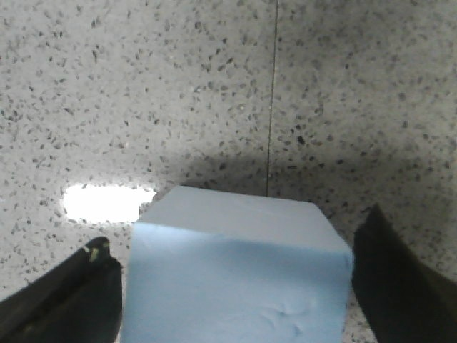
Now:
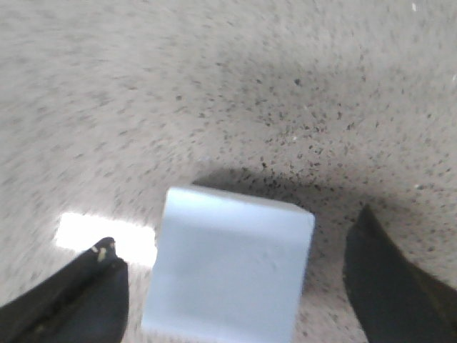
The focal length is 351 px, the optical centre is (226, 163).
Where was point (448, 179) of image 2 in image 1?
[232, 71]
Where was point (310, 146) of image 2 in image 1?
[49, 57]
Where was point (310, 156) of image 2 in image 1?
[51, 70]
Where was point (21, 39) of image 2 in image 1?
out of view
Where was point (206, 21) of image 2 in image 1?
out of view
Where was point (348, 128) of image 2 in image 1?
[93, 23]
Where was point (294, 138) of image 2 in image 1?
[26, 49]
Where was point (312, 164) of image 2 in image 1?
[56, 81]
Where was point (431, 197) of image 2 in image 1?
[213, 99]
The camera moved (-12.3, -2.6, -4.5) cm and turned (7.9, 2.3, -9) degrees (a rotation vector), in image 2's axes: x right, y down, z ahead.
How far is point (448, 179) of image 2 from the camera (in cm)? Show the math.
In image 1: (232, 71)
Lens distortion: small
Corrected for the turn = (232, 71) rotated by (-7.9, -2.3, 9) degrees = (228, 122)
Parallax in x = 228 - 448 = -220 px
Pixels from centre = 228 - 226 = 2 px
Depth = (focal length * move right - pixels from centre * move ahead) / parallax = (351 * (-12.3) - 2 * (-4.5)) / (-220) = (-4317.3 - (-9)) / (-220) = -4308.3 / (-220) = 19.6 cm
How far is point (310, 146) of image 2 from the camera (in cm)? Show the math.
In image 1: (49, 57)
Lens distortion: small
Corrected for the turn = (49, 57) rotated by (-7.9, -2.3, 9) degrees = (53, 80)
Parallax in x = 53 - 310 = -257 px
Pixels from centre = 53 - 226 = -173 px
Depth = (focal length * move right - pixels from centre * move ahead) / parallax = (351 * (-12.3) - (-173) * (-4.5)) / (-257) = (-4317.3 - 778.5) / (-257) = -5095.8 / (-257) = 19.8 cm
